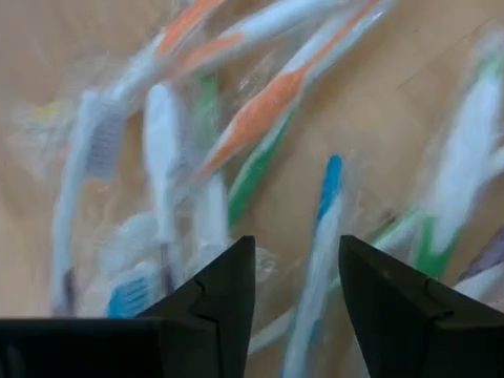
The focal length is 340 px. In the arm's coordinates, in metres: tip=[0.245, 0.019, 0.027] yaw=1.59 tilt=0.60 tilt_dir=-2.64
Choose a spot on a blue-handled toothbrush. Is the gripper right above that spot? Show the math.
Blue-handled toothbrush: pixel (316, 252)
Spot straight below the gripper: (308, 247)
Offset right in the image ~ 0.003 m
Offset up in the image ~ -0.002 m
Image right, in the arm's axes = (cos(yaw), sin(yaw)) = (cos(1.59), sin(1.59)) = (-0.019, 1.000)
Image up, in the arm's axes = (-sin(yaw), cos(yaw)) = (-1.000, -0.019)
Move = offset right * image right + offset up * image up = 0.003 * (-0.019, 1.000) + (-0.002) * (-1.000, -0.019) = (0.002, 0.003) m
Target = tip + move = (0.245, 0.019) + (0.002, 0.003) = (0.247, 0.022) m
Distance to move = sqrt(0.002**2 + 0.003**2) = 0.004 m
Lined up (within 0.02 m)? 0.004 < 0.02, so yes
